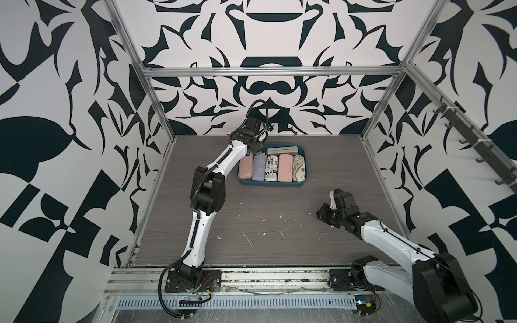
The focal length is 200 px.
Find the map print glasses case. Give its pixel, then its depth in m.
(299, 170), 0.990 m
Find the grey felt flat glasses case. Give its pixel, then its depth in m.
(293, 150), 1.052 m
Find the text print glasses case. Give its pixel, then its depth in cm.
(271, 171), 98.8 cm
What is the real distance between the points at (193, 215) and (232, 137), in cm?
30.1
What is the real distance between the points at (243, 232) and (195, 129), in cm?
68.8
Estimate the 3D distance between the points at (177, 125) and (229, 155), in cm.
69.6
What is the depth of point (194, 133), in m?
1.247
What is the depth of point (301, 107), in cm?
112.8
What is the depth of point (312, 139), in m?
1.262
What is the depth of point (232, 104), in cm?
111.3
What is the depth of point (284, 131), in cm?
125.8
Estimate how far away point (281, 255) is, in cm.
81.7
